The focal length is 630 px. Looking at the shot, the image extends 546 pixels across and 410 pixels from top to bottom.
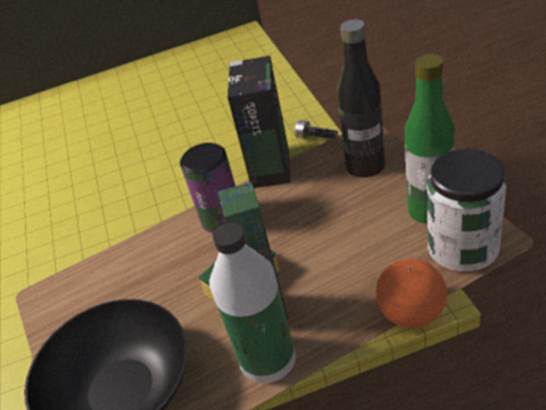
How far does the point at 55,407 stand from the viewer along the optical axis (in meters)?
0.716

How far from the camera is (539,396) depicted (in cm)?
136.6

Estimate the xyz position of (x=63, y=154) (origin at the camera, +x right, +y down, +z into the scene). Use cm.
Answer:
(-38.4, -9.2, 114.5)

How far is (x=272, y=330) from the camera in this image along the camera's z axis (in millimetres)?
661

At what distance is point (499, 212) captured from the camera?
730 millimetres

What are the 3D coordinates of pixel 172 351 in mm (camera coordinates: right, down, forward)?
(-121, 176, 747)

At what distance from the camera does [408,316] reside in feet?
2.284

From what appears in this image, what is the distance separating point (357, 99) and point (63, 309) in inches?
19.51

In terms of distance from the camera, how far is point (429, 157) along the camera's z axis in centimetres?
77.9

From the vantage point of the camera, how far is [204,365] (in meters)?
0.749

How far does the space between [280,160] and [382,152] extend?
5.97 inches

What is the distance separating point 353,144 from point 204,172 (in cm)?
22.6

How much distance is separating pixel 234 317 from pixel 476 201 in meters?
0.298

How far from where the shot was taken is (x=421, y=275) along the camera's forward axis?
0.700 m
